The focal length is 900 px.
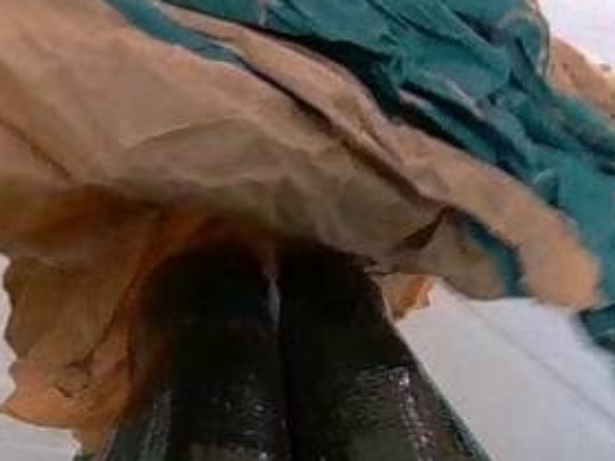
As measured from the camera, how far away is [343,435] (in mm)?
68

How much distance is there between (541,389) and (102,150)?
0.148m

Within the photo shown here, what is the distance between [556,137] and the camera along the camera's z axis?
100 mm

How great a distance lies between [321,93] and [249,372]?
26mm

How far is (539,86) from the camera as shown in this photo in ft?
0.331

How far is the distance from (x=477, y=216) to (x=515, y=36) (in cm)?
2.5

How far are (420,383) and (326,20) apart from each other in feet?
0.117

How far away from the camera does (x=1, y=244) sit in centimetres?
8.7

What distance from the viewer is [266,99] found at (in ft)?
0.264

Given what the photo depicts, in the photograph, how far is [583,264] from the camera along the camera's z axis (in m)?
0.089

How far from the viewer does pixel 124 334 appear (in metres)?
0.101

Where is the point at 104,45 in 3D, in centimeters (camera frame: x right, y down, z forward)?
(-1.8, -1.6, 7.6)

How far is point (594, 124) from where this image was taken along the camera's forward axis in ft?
0.343

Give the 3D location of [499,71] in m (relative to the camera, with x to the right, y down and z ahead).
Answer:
(0.020, -0.016, 0.095)

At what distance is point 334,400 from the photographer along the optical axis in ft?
0.235

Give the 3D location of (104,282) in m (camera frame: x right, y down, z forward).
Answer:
(-0.022, 0.006, 0.096)
